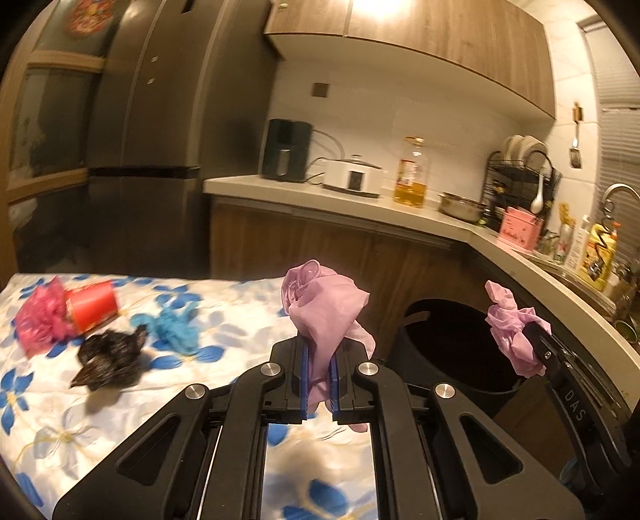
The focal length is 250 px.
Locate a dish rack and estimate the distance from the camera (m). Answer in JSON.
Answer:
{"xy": [520, 176], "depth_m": 0.932}

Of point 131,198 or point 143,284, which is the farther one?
point 131,198

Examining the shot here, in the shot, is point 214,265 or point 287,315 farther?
point 214,265

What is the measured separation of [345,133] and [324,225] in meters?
0.70

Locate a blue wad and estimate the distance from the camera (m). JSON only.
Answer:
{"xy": [176, 326], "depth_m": 0.282}

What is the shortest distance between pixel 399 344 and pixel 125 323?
399 mm

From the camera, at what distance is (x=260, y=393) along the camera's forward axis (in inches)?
2.66

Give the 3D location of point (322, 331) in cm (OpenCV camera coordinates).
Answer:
(0.1, 2.6, 9.0)

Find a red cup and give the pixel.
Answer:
(94, 306)

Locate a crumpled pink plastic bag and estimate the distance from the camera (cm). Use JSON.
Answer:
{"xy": [324, 308], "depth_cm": 9.5}

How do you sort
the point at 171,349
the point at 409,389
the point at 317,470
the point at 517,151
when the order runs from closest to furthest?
1. the point at 409,389
2. the point at 317,470
3. the point at 171,349
4. the point at 517,151

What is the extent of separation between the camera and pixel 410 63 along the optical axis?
854 millimetres

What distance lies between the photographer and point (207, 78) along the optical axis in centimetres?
59.8

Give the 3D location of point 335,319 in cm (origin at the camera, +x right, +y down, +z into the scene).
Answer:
(0.6, 2.2, 9.2)

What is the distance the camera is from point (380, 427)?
0.06 meters

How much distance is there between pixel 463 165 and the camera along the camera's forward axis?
1185 millimetres

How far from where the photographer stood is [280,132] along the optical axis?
3.389ft

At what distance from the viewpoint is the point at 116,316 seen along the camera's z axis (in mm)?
285

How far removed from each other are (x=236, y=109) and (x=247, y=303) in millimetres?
870

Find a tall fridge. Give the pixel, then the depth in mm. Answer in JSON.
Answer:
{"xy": [160, 120], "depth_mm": 633}

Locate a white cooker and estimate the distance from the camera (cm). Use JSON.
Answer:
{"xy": [352, 176], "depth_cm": 99.2}

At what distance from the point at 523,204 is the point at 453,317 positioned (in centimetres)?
93.7

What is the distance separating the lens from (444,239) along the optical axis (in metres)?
0.81
